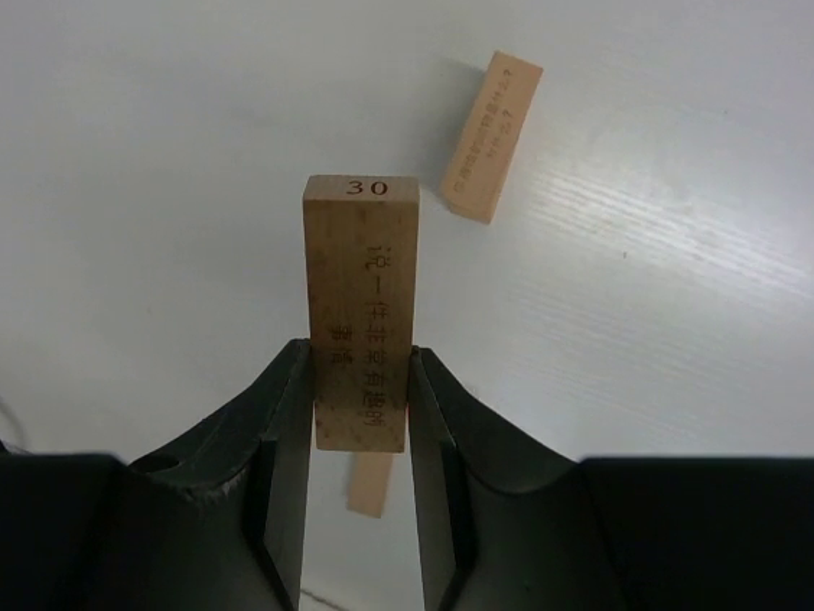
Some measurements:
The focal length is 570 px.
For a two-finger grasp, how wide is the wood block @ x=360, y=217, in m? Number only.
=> 0.023
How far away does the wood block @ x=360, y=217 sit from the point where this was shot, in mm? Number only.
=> 114
